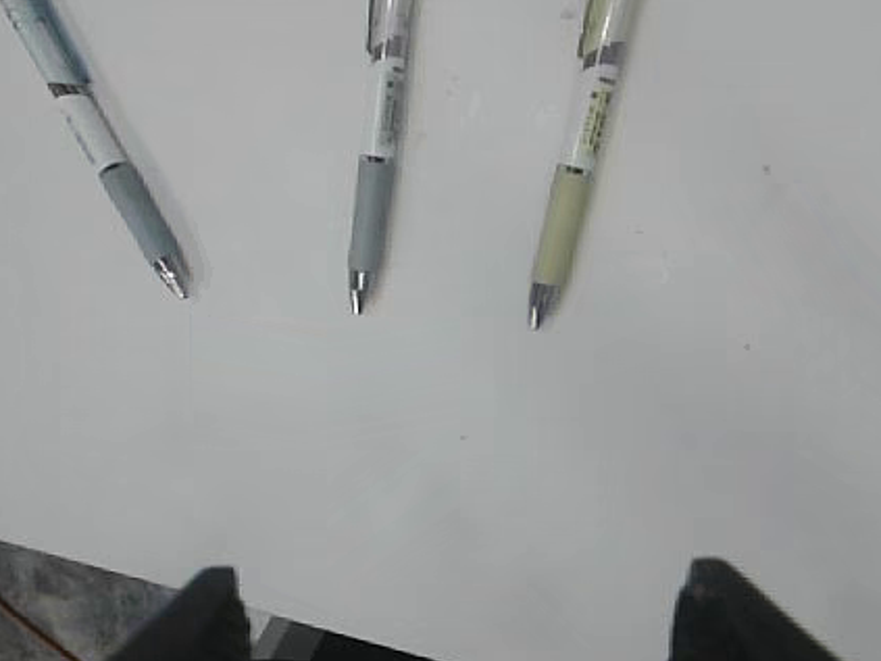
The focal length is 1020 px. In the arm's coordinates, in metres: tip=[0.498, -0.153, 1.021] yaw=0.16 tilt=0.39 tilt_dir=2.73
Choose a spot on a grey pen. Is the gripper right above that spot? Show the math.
Grey pen: pixel (28, 5)
Where the gripper would land: (673, 308)
Gap right in the picture ≈ -0.245 m
Gap up in the picture ≈ 0.104 m
Picture right, in the arm's axes = (cos(yaw), sin(yaw)) = (cos(0.16), sin(0.16)) = (0.987, 0.159)
Picture up, in the arm's axes = (-sin(yaw), cos(yaw)) = (-0.159, 0.987)
Move = gap right × picture right + gap up × picture up = -0.245 × (0.987, 0.159) + 0.104 × (-0.159, 0.987) = (-0.258, 0.064) m
Goal = tip + move = (0.498, -0.153) + (-0.258, 0.064) = (0.240, -0.089) m
Distance to move = √((-0.258)² + 0.064²) = 0.266 m
Lined up (within 0.02 m)? 0.266 ≥ 0.02, so no
